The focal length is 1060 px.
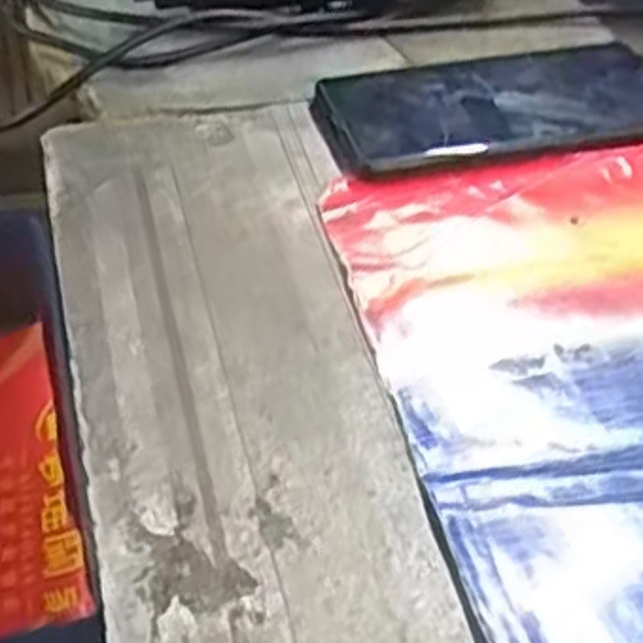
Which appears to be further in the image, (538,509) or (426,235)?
(426,235)

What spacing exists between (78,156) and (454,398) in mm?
201

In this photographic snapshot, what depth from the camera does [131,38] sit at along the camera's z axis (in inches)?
20.54

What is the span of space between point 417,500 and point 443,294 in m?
0.101

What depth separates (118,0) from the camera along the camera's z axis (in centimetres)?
53.6

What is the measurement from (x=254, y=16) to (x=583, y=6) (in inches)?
7.15

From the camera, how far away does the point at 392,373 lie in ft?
1.227

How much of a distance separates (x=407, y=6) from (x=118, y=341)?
28.0 cm

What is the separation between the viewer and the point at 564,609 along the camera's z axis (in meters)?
0.307

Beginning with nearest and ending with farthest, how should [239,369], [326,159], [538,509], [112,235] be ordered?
[538,509], [239,369], [112,235], [326,159]

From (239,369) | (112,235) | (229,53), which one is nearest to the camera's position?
(239,369)

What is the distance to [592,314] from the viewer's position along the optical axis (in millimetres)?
407

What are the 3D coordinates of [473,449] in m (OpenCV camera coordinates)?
(0.050, 0.042, 0.351)

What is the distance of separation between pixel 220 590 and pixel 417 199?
8.02 inches

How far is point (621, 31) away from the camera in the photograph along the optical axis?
560mm

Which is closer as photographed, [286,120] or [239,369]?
[239,369]

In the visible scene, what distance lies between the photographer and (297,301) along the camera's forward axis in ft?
1.305

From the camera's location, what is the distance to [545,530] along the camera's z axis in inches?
12.89

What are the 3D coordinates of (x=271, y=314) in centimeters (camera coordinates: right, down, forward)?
(-1.9, -0.2, 39.2)

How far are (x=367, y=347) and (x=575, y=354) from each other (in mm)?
76

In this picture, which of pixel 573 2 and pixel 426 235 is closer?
pixel 426 235

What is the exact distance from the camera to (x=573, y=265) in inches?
16.75

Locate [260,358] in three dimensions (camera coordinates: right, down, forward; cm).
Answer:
(-2.2, 1.3, 37.8)
